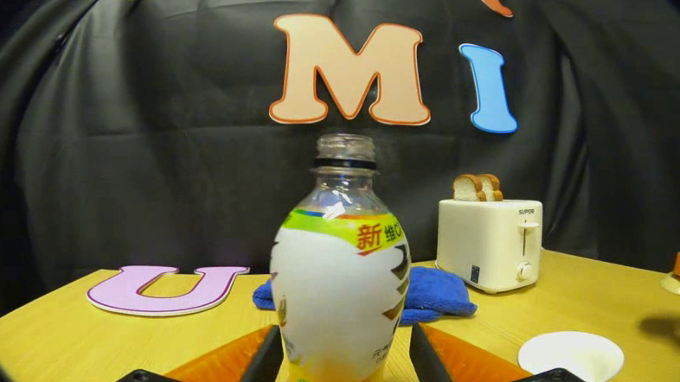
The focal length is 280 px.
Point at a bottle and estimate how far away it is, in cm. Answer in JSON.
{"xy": [338, 250], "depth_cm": 10.4}
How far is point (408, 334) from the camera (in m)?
0.31
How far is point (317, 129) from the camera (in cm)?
59.5
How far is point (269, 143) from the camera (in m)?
0.58
